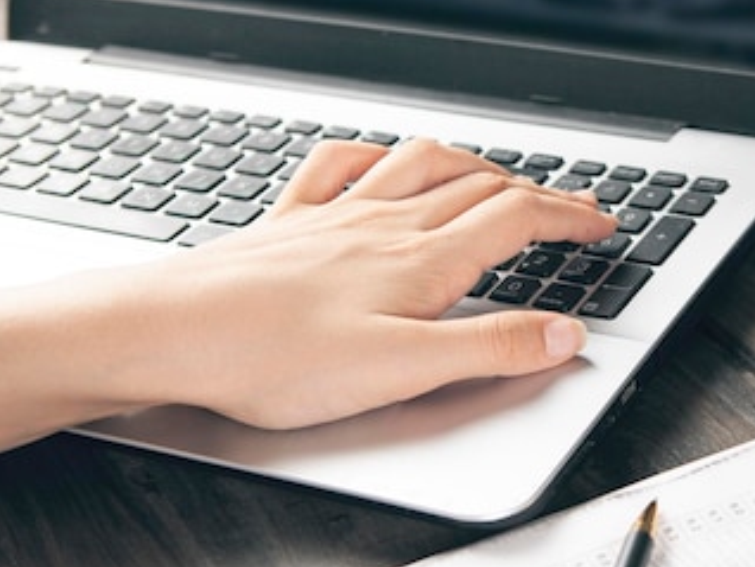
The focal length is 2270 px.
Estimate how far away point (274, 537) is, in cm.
76.3
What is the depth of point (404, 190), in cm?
88.1
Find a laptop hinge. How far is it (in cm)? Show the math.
Location: (388, 91)
Edge pixels: (93, 53), (677, 129)
Span in pixels = √((677 - 93)² + (129 - 53)²) = 589 px
Physical span ≈ 26.3 cm
Distance = focal length · physical span / span in pixels = 2270 · 26.3 / 589 = 101.4 cm
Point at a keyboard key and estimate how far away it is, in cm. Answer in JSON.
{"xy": [74, 212], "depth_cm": 94.3}
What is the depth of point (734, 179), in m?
0.95
